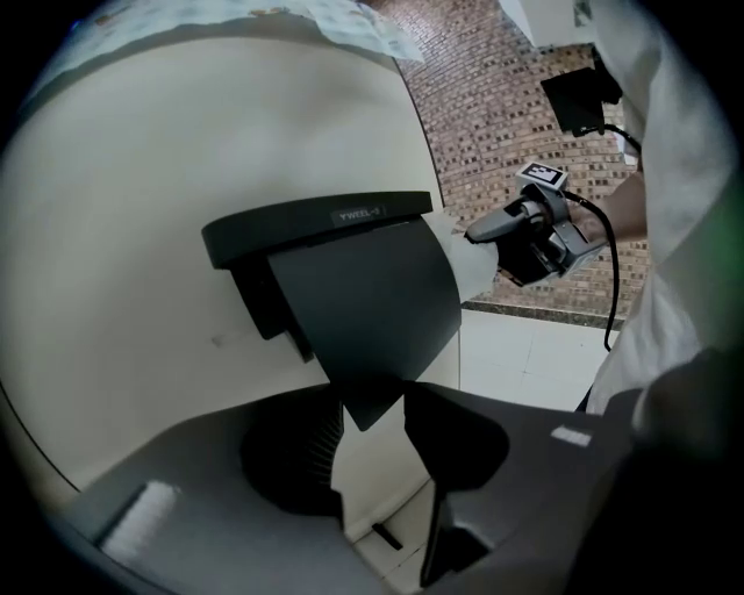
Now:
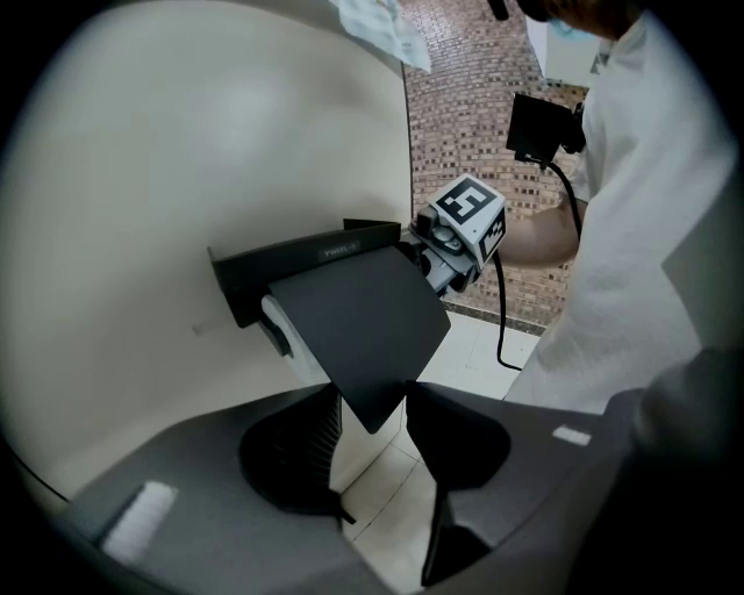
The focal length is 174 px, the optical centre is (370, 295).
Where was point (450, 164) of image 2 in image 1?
[471, 159]
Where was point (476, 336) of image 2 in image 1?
[531, 337]
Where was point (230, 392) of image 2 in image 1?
hidden
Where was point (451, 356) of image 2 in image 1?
[507, 362]
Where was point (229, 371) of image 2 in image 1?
[259, 388]
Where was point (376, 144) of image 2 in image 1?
[390, 138]
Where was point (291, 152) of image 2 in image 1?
[304, 155]
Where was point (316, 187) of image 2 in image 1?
[336, 185]
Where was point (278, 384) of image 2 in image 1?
hidden
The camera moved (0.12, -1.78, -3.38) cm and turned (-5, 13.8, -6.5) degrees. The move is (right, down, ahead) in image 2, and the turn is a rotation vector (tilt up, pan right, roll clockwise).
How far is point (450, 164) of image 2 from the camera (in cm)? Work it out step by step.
In image 1: (471, 159)
Lens distortion: too large to triangulate
Depth by eye ~ 146.5 cm
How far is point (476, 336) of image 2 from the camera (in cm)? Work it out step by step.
In image 1: (531, 337)
Lens distortion: too large to triangulate
Depth by eye ~ 184.9 cm
